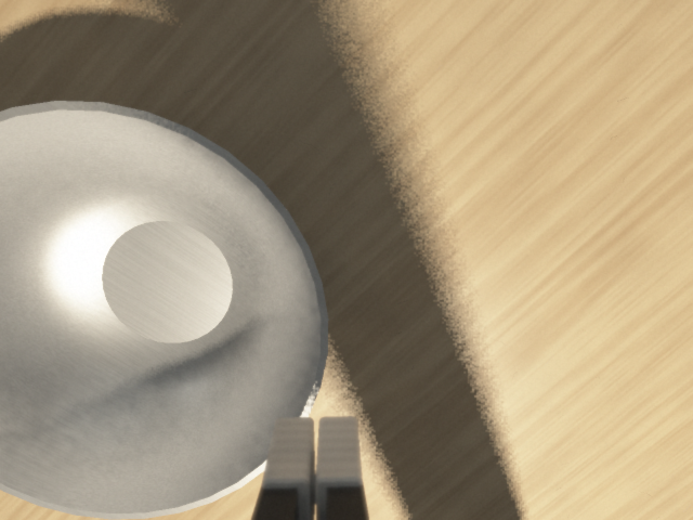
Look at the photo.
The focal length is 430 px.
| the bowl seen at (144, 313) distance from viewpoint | 237 millimeters |
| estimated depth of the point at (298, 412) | 185 millimeters |
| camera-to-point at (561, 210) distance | 239 millimeters |
